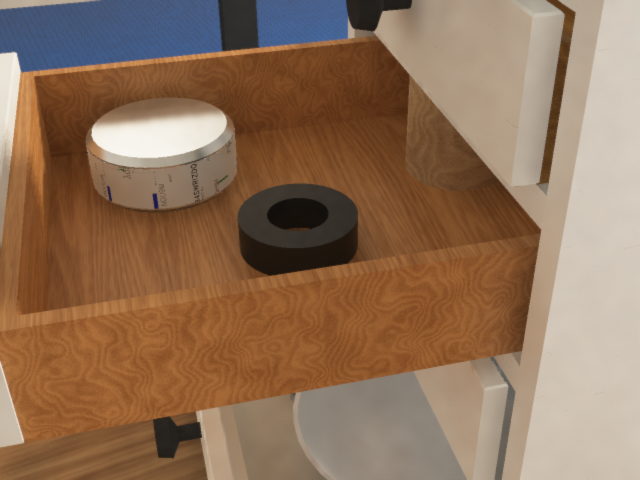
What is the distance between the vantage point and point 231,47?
218.5cm

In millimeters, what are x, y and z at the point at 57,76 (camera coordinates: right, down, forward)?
(-156, -97, 507)

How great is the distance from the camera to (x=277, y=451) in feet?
1.840

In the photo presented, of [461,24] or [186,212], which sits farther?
[186,212]

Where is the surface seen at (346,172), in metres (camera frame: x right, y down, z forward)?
(0.016, -0.041, 0.514)

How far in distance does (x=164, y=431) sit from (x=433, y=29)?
0.289m

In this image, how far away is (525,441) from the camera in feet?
1.247

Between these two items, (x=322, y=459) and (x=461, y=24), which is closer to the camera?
(x=461, y=24)

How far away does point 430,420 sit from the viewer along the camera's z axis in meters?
0.577

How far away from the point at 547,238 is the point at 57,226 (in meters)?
0.271

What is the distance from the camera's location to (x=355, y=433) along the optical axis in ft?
1.863

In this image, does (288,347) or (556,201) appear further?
(288,347)

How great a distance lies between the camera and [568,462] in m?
0.395

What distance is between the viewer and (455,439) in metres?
0.440

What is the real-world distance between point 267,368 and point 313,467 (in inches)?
8.64

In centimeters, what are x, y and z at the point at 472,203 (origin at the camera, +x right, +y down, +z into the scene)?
(8.6, -2.1, 48.3)

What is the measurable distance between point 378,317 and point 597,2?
149mm

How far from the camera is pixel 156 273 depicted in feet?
1.414

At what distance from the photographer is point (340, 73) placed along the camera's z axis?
1.809 feet

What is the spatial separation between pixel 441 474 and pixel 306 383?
21.3 centimetres

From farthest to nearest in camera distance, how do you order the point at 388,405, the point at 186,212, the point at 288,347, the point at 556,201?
the point at 388,405 > the point at 186,212 > the point at 288,347 > the point at 556,201

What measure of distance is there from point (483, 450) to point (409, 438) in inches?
6.12

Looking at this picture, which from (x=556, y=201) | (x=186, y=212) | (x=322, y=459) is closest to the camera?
(x=556, y=201)
